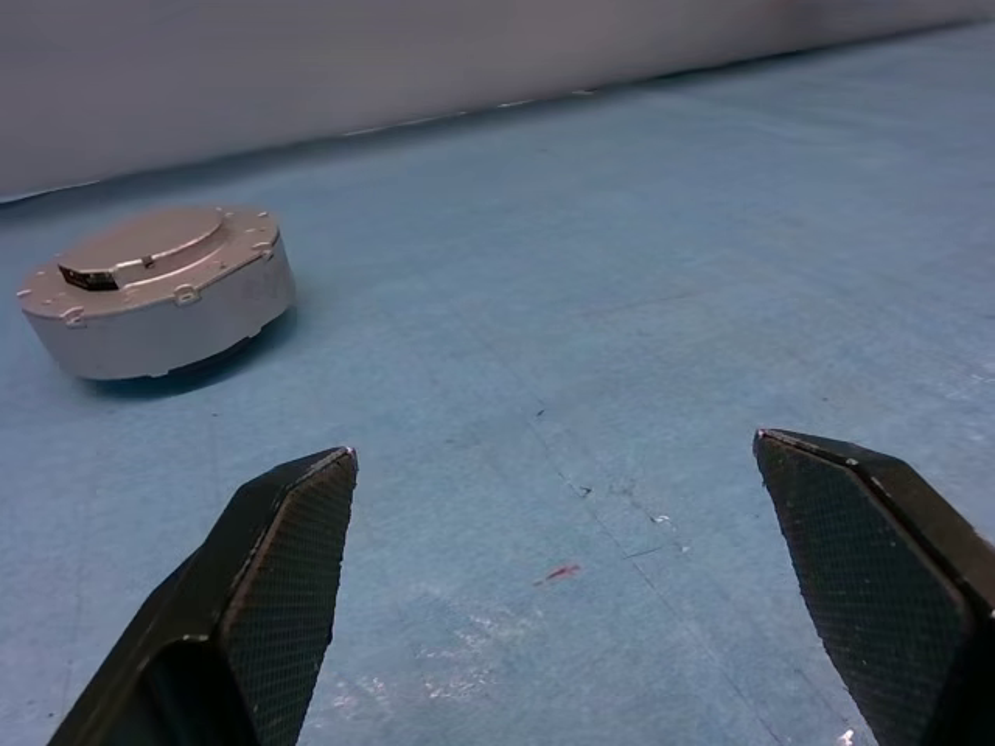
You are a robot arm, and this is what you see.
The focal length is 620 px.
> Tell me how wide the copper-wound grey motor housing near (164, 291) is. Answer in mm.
103
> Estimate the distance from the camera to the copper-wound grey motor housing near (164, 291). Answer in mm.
244
